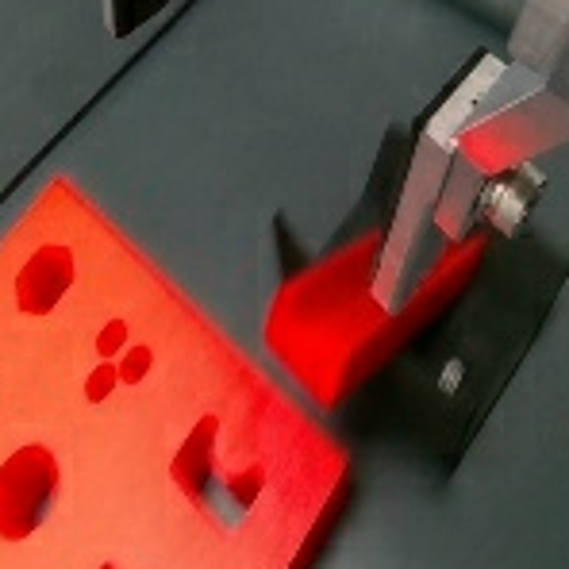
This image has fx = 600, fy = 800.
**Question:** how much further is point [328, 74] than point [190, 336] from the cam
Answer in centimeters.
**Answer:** 12.5

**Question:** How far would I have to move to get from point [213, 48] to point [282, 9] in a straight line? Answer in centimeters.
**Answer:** 6.1

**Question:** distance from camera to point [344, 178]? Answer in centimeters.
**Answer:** 41.5

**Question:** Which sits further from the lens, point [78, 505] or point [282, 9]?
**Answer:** point [282, 9]

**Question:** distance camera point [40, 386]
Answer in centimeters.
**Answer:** 32.3

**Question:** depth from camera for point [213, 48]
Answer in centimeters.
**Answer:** 47.4

